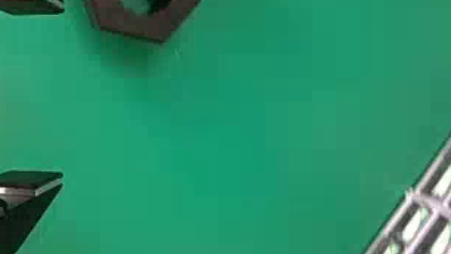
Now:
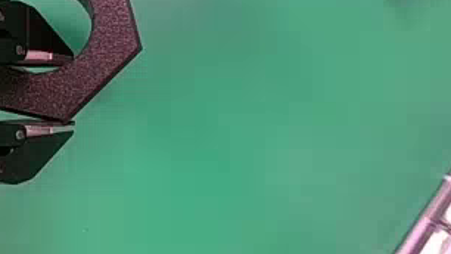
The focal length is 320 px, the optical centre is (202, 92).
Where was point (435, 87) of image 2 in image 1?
out of view
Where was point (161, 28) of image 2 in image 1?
[243, 4]
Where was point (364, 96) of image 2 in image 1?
[395, 54]
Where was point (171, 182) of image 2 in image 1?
[250, 127]
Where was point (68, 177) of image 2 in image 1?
[179, 124]
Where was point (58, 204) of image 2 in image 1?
[172, 144]
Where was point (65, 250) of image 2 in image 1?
[177, 179]
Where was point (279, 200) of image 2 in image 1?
[327, 141]
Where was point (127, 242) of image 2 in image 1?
[219, 174]
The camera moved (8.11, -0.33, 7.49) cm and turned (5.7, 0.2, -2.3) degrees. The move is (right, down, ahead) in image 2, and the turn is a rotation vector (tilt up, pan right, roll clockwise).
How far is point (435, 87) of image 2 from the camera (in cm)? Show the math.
Same point in image 1: out of view, so can't triangulate
Depth ≈ 45.2 cm
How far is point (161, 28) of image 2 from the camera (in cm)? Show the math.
Same point in image 1: (243, 4)
Lens distortion: small
Without the rotation = (243, 4) rotated by (-5.7, -0.2, 2.3) degrees = (244, 39)
Shift in x = 244 - 161 = 83 px
Pixels from centre = 244 - 202 = 42 px
Depth = (focal length · move right - pixels from centre · move ahead) / shift = (320 · 8.11 - 42 · 7.49) / 83 = (2595.2 - 314.58) / 83 = 2280.62 / 83 = 27.5 cm
